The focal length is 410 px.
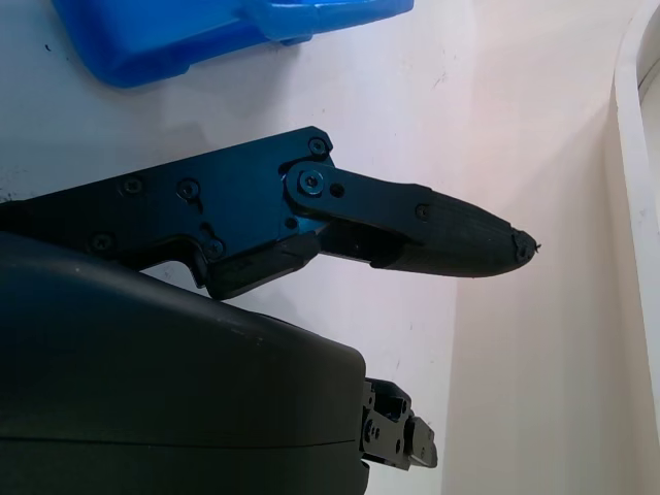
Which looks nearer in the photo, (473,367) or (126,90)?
(126,90)

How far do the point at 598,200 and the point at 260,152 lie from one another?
951 mm

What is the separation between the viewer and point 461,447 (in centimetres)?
78.6

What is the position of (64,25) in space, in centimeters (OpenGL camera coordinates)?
(-8.8, 7.1, -12.8)

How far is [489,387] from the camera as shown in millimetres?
808

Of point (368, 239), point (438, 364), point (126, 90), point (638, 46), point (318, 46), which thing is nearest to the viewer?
point (368, 239)

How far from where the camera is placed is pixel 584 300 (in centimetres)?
80.2

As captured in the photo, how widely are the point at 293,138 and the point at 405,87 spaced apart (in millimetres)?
379

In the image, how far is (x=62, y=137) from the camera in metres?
0.13

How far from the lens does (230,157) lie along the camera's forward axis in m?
0.08

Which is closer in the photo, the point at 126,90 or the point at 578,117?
the point at 126,90

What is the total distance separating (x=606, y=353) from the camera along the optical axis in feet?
2.49

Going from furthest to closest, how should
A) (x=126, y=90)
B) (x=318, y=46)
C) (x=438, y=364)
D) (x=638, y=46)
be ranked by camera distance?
(x=638, y=46) → (x=438, y=364) → (x=318, y=46) → (x=126, y=90)

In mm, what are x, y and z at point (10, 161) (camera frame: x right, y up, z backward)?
(-96, 25, -117)

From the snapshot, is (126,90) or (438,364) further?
(438,364)

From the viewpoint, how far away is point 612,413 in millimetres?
723

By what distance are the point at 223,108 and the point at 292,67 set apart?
0.07m

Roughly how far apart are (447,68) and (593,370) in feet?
2.00

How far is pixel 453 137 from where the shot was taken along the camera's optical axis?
62.5 cm

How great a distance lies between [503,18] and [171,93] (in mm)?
1117

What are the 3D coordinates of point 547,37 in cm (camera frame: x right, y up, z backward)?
(50.9, 51.5, -98.0)

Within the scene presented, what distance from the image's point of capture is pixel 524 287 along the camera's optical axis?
33.45 inches

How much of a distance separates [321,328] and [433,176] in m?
0.31
